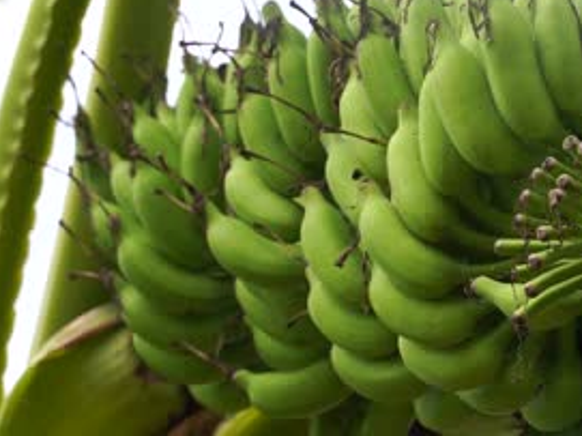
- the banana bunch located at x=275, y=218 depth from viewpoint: 5 feet
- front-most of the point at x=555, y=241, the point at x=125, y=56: the point at x=555, y=241
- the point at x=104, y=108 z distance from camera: 6 feet
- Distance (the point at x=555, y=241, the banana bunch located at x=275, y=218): 1 foot
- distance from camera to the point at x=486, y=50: 4 feet
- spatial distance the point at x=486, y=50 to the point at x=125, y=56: 2 feet
